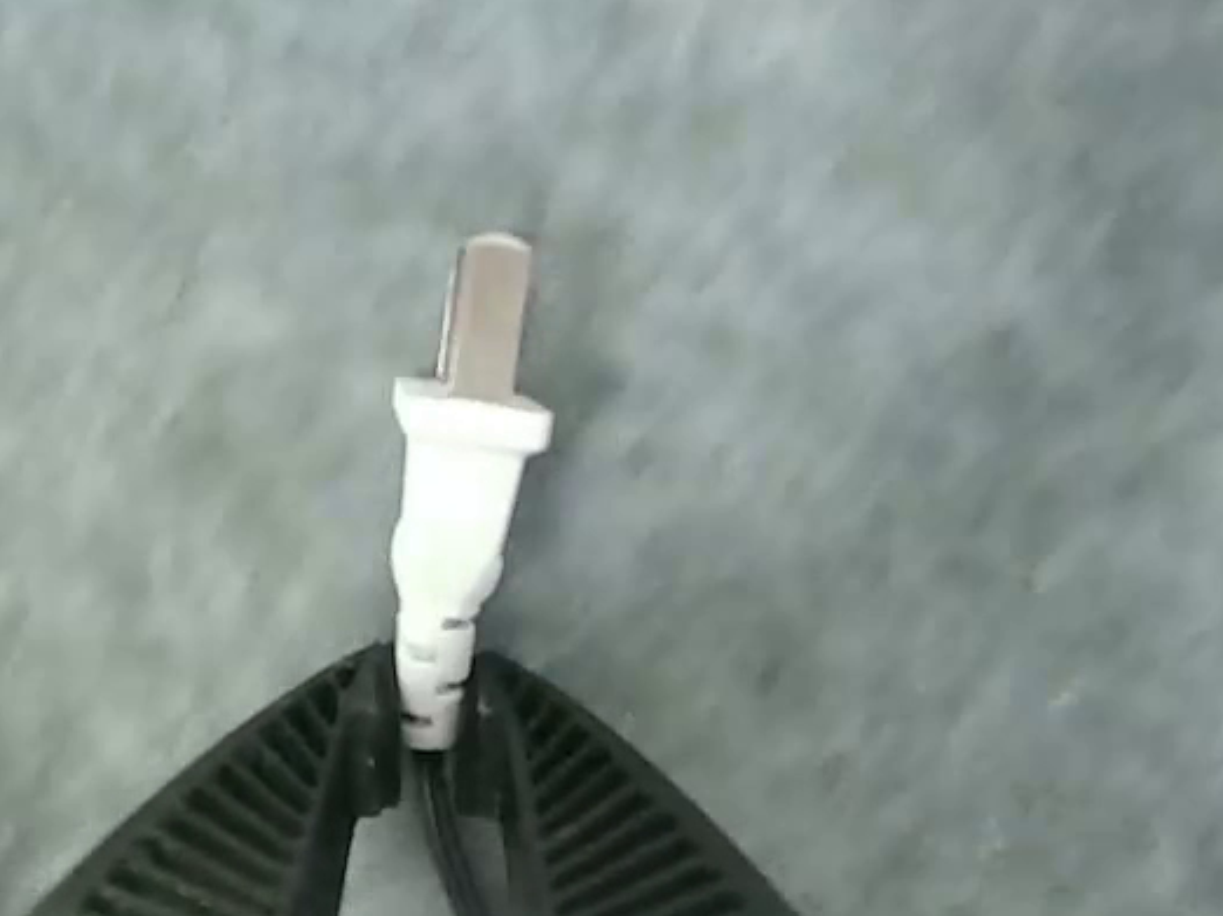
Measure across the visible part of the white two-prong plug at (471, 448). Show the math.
True size ≈ 4.9 cm
Edge pixels: (465, 679), (478, 234)
Size in the image = √((478 − 465)² + (679 − 234)²) = 445 px
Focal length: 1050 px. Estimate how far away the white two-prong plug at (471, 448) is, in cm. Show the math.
Depth = focal length × true size ÷ size in the image = 1050 × 4.9 ÷ 445 = 11.6 cm
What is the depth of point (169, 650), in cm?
12.8
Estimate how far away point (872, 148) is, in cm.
12.9
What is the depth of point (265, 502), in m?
0.128
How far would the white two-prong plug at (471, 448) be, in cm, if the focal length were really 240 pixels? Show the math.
Depth = focal length × true size ÷ size in the image = 240 × 4.9 ÷ 445 = 2.6 cm
